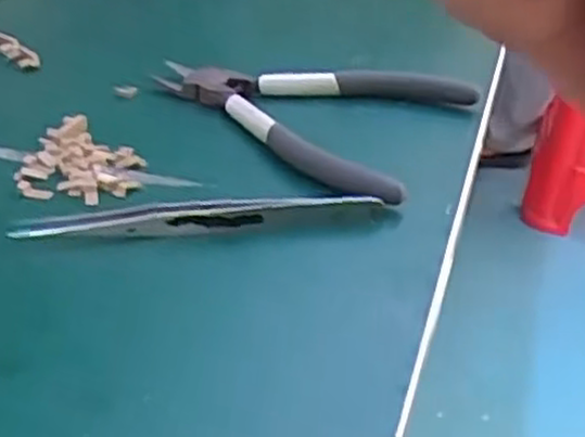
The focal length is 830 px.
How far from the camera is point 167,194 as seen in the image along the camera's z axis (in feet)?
1.085

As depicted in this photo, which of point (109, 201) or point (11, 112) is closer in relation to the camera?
point (109, 201)

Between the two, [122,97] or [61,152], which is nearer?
[61,152]

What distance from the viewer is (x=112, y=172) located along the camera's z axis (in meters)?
0.336

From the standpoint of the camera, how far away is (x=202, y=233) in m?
0.305

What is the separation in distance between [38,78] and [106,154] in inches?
3.58

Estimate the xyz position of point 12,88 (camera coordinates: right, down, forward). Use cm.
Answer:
(-13.2, -6.1, 40.3)

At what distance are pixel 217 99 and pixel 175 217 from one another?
0.336ft

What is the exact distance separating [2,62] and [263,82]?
0.130 metres

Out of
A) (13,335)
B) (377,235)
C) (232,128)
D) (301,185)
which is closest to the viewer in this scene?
(13,335)

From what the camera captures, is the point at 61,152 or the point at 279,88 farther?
the point at 279,88

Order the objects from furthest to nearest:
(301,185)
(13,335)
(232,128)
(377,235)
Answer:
(232,128) → (301,185) → (377,235) → (13,335)

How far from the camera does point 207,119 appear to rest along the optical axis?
38.5 centimetres

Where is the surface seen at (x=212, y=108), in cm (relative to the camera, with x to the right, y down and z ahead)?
(-3.7, -5.1, 38.9)

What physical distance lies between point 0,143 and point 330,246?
0.489 ft

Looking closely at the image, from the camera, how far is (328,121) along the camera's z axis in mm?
379

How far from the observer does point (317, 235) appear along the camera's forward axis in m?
0.309

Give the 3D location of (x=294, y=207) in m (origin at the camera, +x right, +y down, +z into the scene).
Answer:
(0.001, -0.004, 0.310)

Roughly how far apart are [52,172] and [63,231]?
49 mm

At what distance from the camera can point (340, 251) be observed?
308mm

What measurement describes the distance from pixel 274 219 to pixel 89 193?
0.241 ft

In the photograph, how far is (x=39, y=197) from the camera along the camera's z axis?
323 mm

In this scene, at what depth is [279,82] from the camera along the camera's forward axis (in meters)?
0.402
